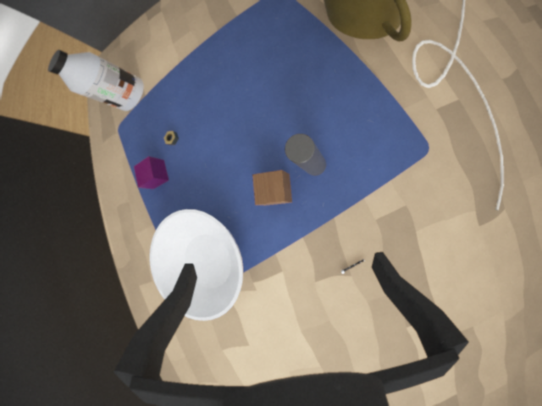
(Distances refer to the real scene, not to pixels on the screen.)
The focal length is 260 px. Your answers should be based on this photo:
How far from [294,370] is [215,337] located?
0.335 feet

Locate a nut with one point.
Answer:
(168,137)

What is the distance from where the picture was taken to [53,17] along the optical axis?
30.7 centimetres

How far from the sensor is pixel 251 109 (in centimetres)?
27.5

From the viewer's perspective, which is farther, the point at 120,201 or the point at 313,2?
the point at 120,201

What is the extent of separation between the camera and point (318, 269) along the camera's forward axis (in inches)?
9.85

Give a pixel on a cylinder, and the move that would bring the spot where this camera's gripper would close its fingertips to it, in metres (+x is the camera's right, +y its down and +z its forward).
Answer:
(305,154), offset (0.016, -0.070, 0.041)

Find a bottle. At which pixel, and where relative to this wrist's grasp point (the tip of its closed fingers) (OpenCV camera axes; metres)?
(97, 79), offset (-0.229, -0.194, 0.117)

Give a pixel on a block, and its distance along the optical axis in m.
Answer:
(272, 188), 0.235 m

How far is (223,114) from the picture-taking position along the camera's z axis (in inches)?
11.24

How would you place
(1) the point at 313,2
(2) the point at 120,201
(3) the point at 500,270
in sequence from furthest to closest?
(2) the point at 120,201 → (1) the point at 313,2 → (3) the point at 500,270

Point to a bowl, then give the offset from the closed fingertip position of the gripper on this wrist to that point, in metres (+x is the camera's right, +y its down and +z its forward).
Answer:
(207, 257), offset (-0.079, 0.025, 0.142)

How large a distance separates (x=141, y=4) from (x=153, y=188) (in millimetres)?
443

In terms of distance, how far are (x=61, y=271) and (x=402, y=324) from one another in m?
0.618

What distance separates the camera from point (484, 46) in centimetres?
19.0

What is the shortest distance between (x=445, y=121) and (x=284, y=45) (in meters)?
0.194

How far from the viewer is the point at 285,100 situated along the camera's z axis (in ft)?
0.861

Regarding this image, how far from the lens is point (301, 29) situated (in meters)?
0.258

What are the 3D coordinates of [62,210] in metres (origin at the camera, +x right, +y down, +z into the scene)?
(-0.491, 0.017, 0.482)

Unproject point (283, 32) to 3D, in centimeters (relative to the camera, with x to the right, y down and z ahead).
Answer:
(1.5, -20.2, 26.5)

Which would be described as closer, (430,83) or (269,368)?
(430,83)

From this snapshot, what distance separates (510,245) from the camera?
0.185 m

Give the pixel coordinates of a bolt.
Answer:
(351, 266)
